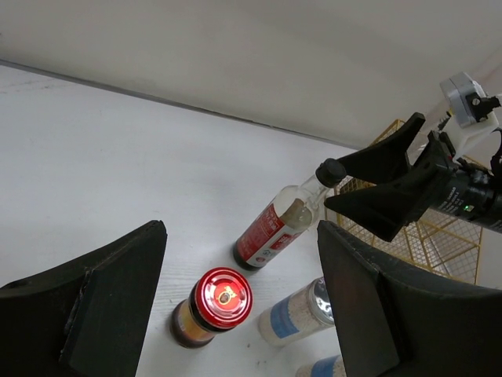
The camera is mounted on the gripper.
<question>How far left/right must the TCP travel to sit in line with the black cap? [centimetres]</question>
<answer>9.6 right</answer>
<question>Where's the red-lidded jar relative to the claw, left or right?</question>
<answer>left</answer>
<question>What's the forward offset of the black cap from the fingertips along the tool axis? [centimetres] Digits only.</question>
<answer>16.1</answer>
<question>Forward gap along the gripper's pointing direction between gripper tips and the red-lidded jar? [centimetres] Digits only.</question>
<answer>3.1</answer>
